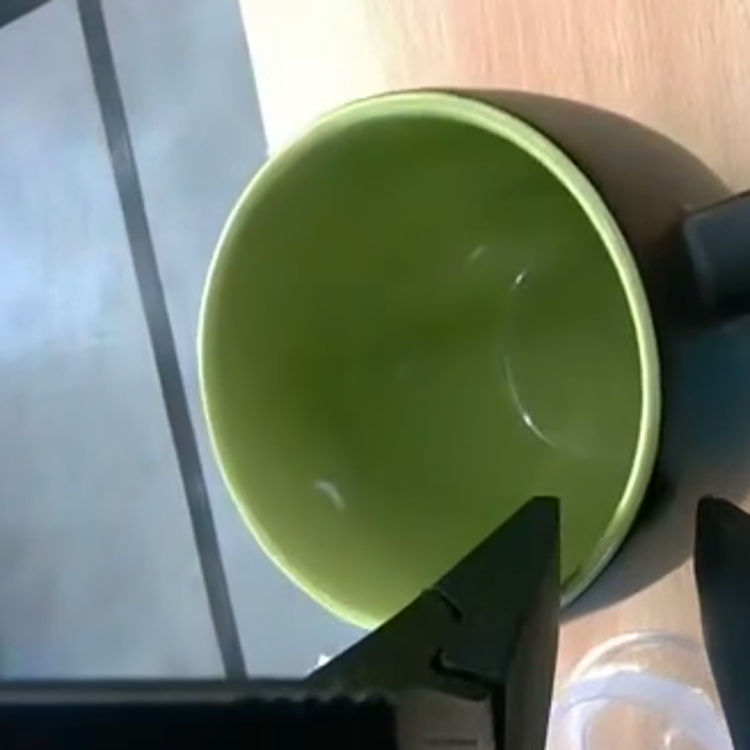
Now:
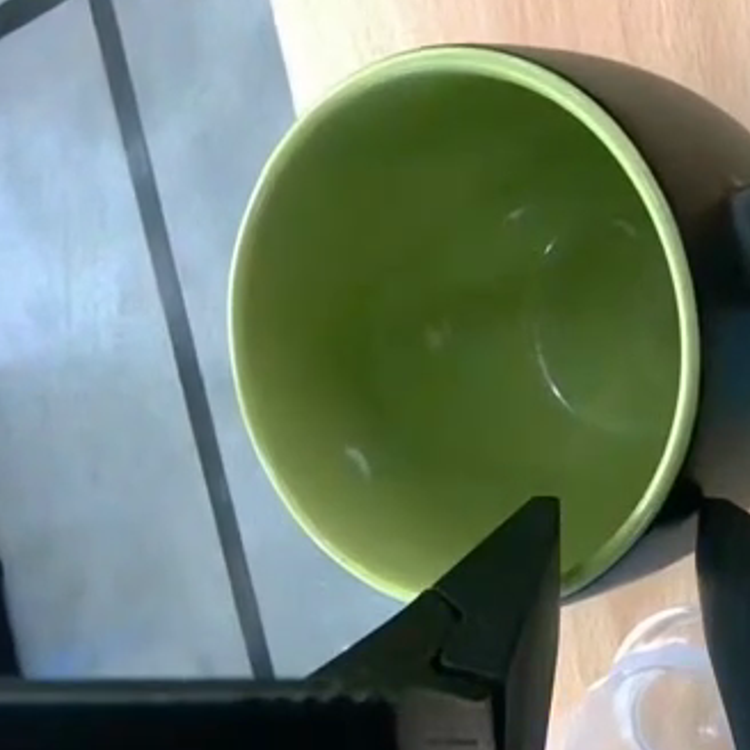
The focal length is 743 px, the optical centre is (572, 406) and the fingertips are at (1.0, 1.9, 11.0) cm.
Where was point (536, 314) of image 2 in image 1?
[505, 344]
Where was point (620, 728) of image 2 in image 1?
out of view
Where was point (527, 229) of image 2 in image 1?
[491, 263]
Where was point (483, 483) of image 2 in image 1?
[451, 513]
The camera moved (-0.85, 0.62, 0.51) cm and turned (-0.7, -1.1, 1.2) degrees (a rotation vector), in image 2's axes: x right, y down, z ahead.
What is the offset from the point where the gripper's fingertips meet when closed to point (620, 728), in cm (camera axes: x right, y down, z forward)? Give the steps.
In image 1: out of view, so can't triangulate
Depth ≈ 21.8 cm
Right of the camera = (x - centre x) × depth / focal length = (620 - 572) × 21.8 / 743 = 1.4 cm
Down from the camera = (y - centre y) × depth / focal length = (728 - 406) × 21.8 / 743 = 9.4 cm
Offset = (right, down, depth) - fingertips = (1.4, 9.4, 21.8) - (1.0, 1.9, 11.0) = (0.4, 7.5, 10.8) cm
Between the fingers? no
